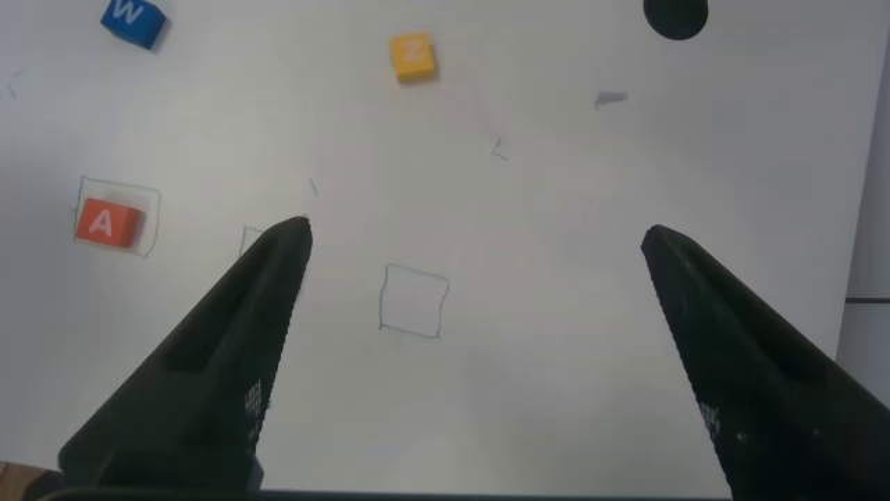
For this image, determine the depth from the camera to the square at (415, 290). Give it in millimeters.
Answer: About 350 mm.
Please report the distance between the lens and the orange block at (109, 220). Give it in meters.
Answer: About 0.315 m.
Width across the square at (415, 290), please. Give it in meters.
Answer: About 0.046 m.
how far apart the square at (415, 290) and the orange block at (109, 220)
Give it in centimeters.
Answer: About 22.3 cm.
